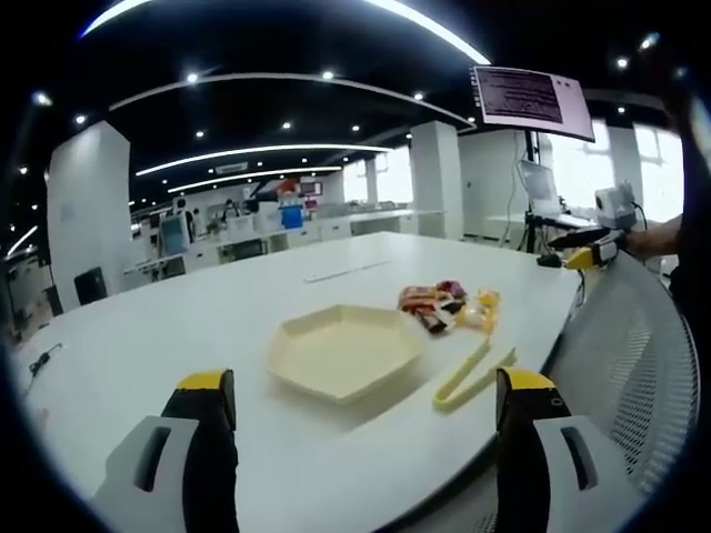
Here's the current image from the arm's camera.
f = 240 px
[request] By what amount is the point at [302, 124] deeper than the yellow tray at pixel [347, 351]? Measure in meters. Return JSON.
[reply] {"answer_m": 3.41}
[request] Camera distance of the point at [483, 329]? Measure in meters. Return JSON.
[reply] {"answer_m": 0.33}
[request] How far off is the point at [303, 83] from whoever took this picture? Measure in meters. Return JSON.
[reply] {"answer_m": 2.40}
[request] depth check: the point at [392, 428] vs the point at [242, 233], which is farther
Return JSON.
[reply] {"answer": "point at [242, 233]"}
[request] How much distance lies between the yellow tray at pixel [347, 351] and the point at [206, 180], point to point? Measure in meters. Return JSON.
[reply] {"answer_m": 6.64}
